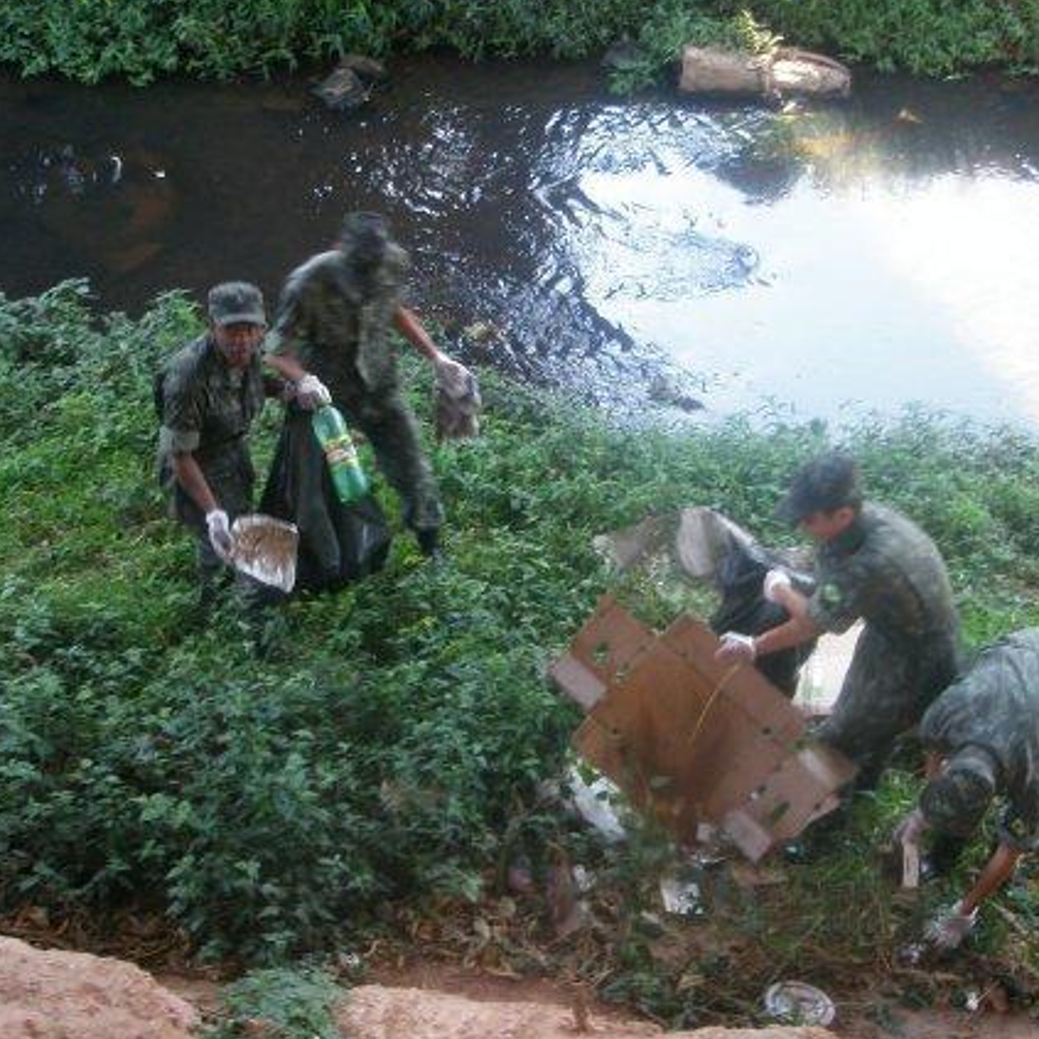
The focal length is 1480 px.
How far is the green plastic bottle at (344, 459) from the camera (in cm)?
579.7
